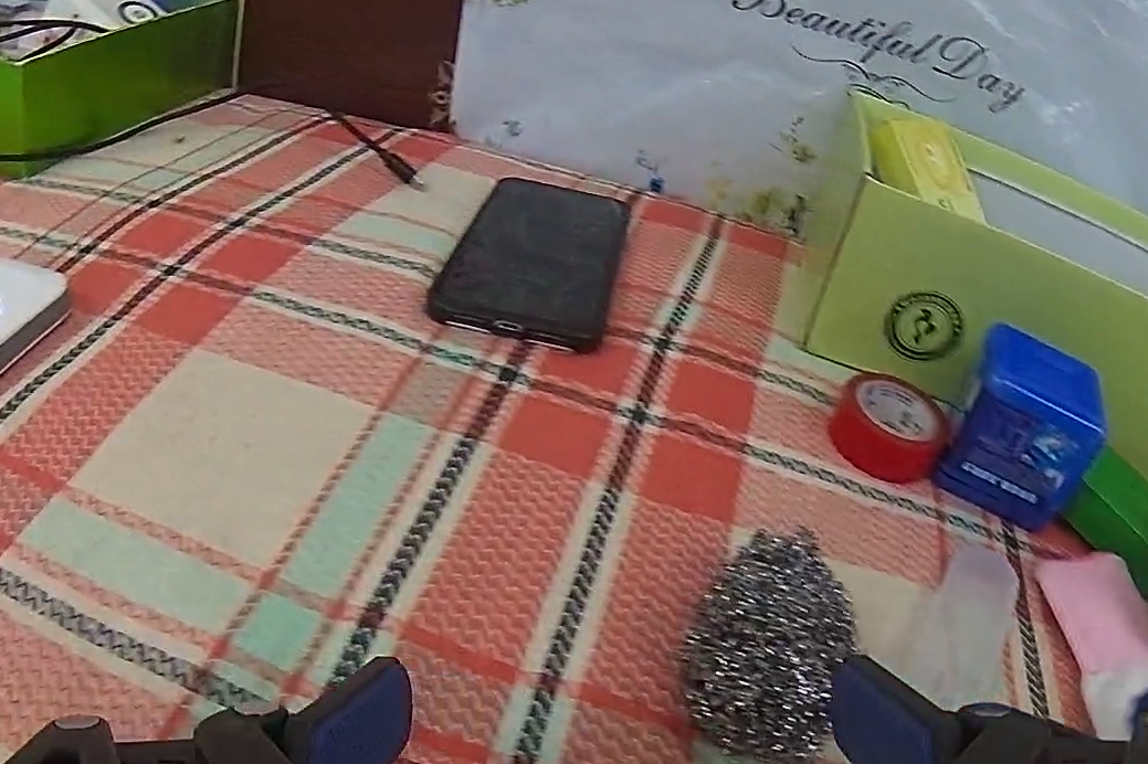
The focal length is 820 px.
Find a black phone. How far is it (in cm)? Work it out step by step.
Pixel: (533, 263)
Edges: (455, 245), (616, 280)
Span in the image = sqrt((616 - 455)^2 + (280 - 245)^2) = 165 px
Real span ≈ 7.4 cm
Depth = focal length * real span / span in the image = 820 * 7.4 / 165 = 36.8 cm
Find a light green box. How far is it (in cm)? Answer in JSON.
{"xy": [1063, 340], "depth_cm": 32.0}
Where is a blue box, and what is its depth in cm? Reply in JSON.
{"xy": [1024, 428], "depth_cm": 28.2}
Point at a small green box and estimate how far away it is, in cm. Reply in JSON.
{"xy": [1124, 506], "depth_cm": 29.8}
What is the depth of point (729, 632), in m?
0.201
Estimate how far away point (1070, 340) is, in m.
0.319
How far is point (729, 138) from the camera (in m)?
0.460
